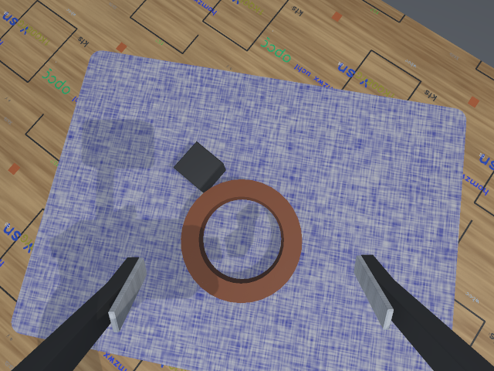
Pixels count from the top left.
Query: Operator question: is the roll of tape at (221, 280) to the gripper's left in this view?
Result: yes
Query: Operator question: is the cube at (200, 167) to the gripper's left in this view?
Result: yes
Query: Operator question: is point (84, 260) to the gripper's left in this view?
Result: yes
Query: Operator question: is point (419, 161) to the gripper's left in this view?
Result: no
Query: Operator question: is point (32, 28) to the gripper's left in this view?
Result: yes
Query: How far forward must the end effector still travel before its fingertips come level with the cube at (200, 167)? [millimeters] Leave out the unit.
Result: 124
